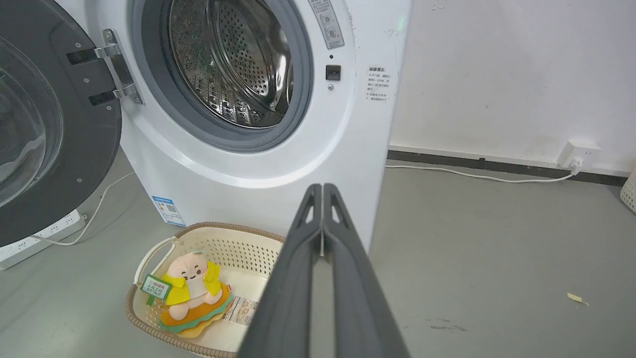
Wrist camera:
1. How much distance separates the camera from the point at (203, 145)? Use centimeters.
I'd say 52.9 centimeters.
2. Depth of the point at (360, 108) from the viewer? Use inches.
I'd say 14.5 inches.
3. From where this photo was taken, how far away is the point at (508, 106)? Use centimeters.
It's roughly 78.7 centimeters from the lens.
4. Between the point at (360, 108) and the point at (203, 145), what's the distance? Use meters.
Around 0.354 meters, point to point.
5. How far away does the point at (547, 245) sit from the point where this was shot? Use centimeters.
About 66.2 centimeters.
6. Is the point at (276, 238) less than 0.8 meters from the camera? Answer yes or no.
yes
